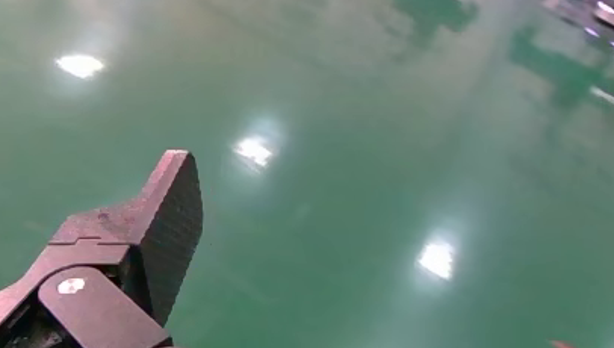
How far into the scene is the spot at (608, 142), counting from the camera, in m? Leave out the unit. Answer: 3.27
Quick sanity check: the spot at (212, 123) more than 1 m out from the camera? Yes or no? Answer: yes
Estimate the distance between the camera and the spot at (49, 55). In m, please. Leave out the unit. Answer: 2.28
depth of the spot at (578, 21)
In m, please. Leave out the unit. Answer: 4.96
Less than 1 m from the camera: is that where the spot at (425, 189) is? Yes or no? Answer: no
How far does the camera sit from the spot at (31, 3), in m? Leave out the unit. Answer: 2.49
